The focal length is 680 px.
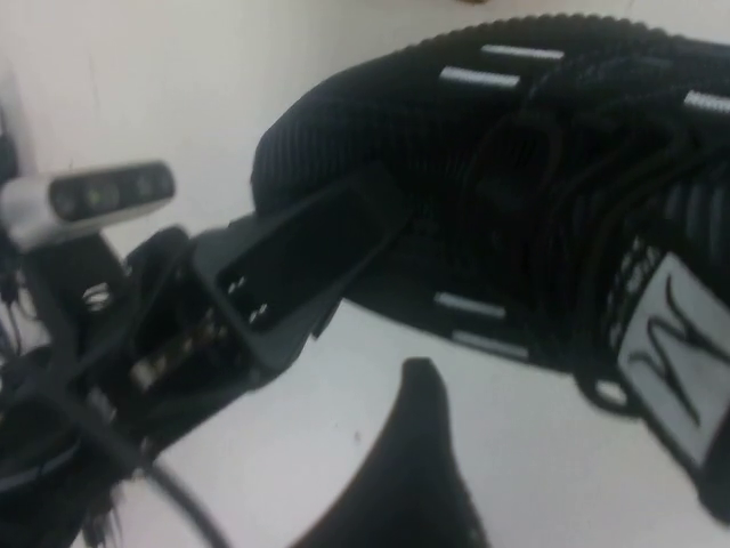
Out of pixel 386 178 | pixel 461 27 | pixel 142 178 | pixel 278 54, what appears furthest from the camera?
pixel 278 54

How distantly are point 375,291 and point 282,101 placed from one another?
350 mm

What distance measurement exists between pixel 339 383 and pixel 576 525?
0.206 m

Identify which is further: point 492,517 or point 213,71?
point 213,71

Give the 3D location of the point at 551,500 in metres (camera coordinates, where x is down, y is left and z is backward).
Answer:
(0.143, -0.128, -0.452)

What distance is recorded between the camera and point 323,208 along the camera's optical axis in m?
0.231

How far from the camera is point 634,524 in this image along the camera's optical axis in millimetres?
419

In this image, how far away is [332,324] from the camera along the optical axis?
0.553 meters

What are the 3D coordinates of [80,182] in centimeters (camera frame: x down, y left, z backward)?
(-3.9, 10.6, -26.7)

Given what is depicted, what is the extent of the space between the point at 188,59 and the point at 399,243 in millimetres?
457

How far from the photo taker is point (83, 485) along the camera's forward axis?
0.932 feet

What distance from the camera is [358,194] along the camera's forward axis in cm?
22.8

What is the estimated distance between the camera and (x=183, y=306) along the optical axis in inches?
9.28

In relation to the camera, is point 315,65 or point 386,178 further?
point 315,65

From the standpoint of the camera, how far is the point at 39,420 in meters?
0.285

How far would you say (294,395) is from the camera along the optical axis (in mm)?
591

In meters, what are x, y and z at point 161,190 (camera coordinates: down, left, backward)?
(-0.041, 0.086, -0.305)

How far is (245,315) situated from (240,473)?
0.459 m

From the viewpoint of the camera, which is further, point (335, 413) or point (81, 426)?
point (335, 413)

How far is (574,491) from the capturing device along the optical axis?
0.440 meters

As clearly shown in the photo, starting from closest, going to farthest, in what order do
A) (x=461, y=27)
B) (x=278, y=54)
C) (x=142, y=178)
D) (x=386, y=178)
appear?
(x=386, y=178) < (x=142, y=178) < (x=461, y=27) < (x=278, y=54)

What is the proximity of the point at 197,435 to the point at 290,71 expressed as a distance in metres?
0.366

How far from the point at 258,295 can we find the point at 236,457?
45.6 cm
